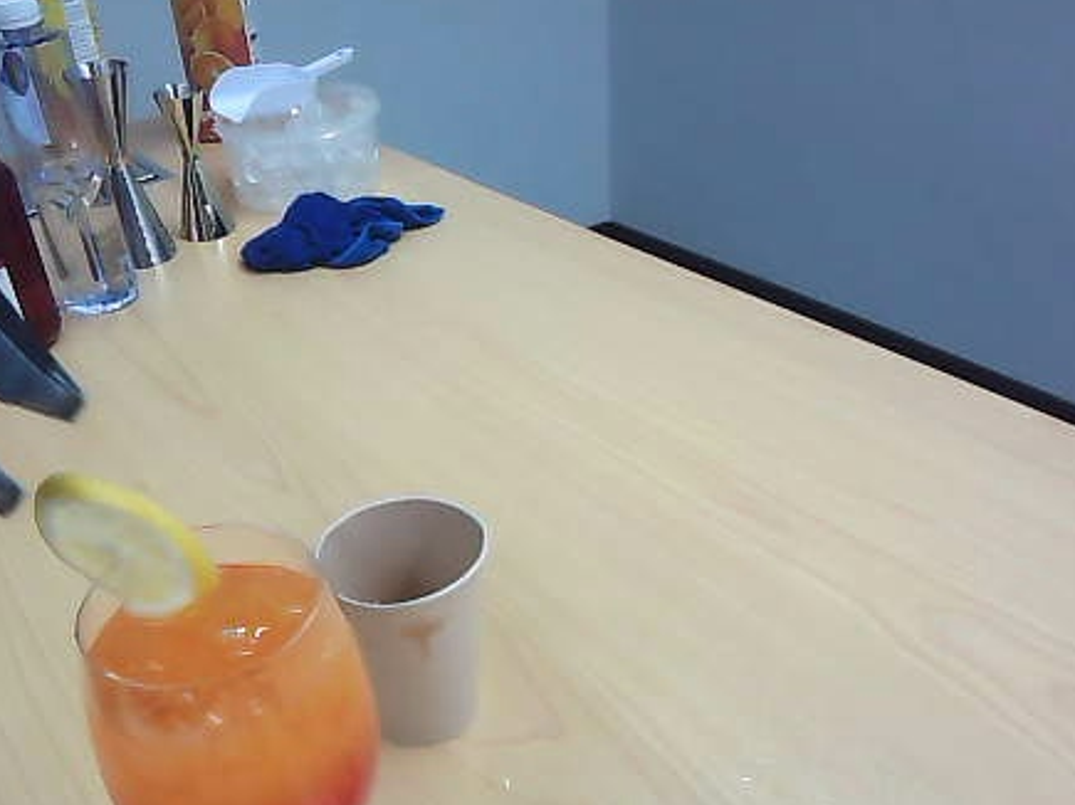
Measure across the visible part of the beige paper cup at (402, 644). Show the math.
Real span ≈ 11.1 cm
Opposite edges: (402, 497), (402, 744)
Span in the image = 744 - 497 = 247 px
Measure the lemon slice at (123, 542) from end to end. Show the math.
Real span ≈ 4.9 cm
Opposite edges: (45, 482), (196, 597)
Span in the image = √((196 - 45)² + (597 - 482)²) = 190 px
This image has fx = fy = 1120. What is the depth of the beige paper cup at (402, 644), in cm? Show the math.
Distance from the camera = focal length × real span / span in the image = 1120 × 11.1 / 247 = 50.3 cm
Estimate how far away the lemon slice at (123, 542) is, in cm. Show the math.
Distance from the camera = focal length × real span / span in the image = 1120 × 4.9 / 190 = 28.9 cm
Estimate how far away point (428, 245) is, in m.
0.962
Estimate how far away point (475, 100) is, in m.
2.272
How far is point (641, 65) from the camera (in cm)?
229.5
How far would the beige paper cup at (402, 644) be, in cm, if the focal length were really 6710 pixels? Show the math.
Distance from the camera = focal length × real span / span in the image = 6710 × 11.1 / 247 = 301.5 cm
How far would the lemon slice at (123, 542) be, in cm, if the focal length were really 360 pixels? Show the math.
Distance from the camera = focal length × real span / span in the image = 360 × 4.9 / 190 = 9.3 cm
